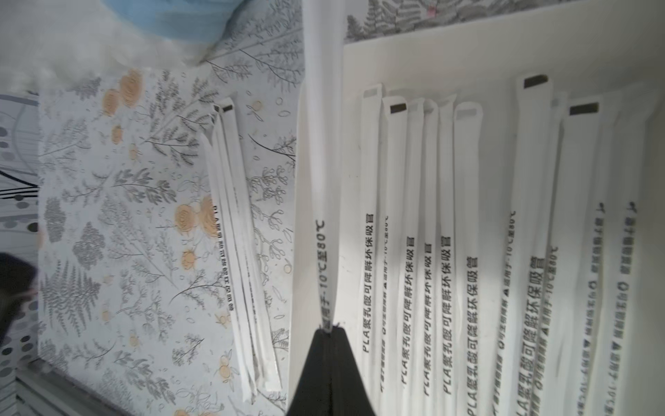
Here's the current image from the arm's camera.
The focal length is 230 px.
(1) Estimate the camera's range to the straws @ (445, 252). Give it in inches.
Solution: 5.7
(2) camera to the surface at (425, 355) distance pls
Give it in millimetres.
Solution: 148
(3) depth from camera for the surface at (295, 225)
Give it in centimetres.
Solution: 15.7
